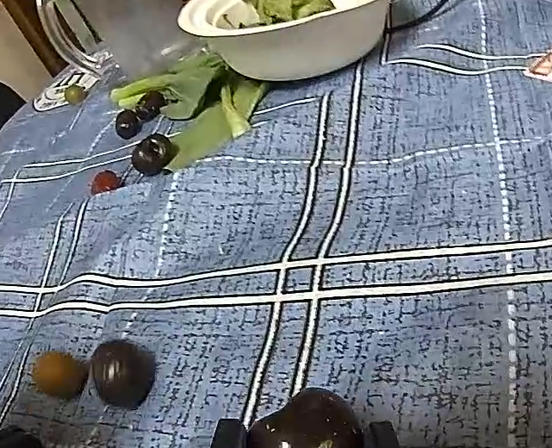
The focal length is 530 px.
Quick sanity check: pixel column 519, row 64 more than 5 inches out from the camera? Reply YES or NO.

YES

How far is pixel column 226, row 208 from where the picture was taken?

About 10.1 inches

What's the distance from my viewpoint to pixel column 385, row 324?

About 6.9 inches

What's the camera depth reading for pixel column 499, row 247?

About 7.1 inches

